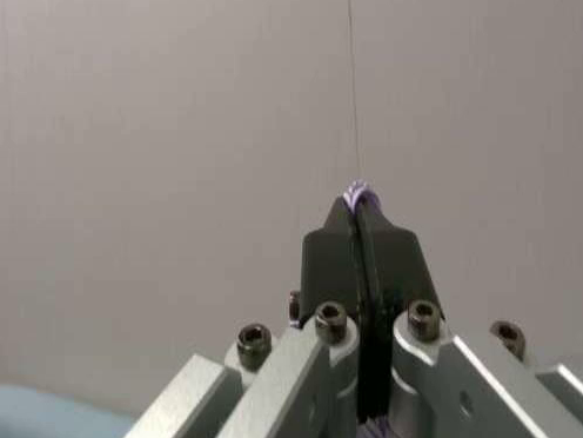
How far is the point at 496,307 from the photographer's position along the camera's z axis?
0.421m

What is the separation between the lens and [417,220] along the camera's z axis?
47.5 cm

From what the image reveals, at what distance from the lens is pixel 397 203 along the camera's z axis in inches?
19.41

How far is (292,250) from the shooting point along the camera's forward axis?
22.95 inches
